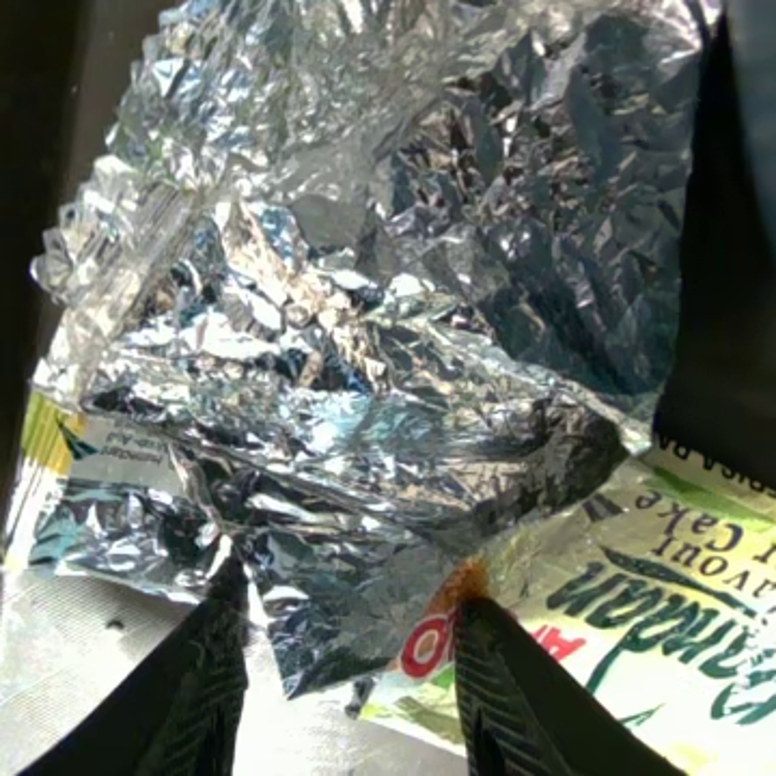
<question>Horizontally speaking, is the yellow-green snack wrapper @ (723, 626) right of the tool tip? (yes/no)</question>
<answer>yes</answer>
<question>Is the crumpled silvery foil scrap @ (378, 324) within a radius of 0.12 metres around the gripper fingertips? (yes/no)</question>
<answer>yes</answer>
